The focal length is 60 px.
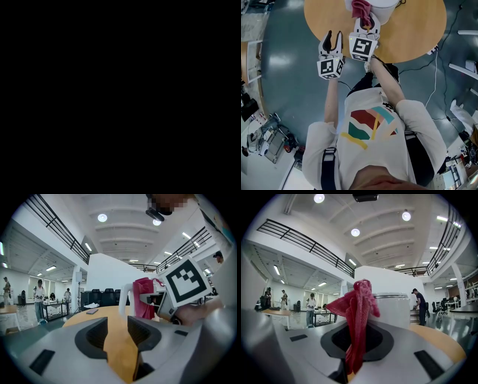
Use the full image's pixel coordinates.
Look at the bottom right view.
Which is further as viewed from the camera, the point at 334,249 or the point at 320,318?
the point at 334,249

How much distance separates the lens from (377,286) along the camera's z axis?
2987 mm

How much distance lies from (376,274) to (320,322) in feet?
12.563

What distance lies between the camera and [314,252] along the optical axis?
6.207ft

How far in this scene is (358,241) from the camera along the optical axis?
3.770 meters

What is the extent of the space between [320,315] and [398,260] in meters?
7.820

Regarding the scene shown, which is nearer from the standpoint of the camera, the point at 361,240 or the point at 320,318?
the point at 320,318

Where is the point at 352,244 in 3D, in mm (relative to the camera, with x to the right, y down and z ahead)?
(-525, -4142, 4130)

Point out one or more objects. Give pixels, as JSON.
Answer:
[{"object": "smooth white kettle", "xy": [393, 313]}]

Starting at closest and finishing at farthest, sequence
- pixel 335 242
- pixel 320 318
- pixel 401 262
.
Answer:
1. pixel 320 318
2. pixel 335 242
3. pixel 401 262

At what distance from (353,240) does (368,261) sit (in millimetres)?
2717

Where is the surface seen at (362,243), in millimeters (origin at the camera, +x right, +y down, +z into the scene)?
(322, -4120, 3981)

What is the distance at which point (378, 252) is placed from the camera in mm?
4566

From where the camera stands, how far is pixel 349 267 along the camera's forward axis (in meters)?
3.928

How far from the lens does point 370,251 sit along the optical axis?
4.548 metres

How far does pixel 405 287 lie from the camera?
2296mm

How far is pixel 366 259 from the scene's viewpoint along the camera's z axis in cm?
557.0

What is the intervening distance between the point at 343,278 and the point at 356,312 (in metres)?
3.256
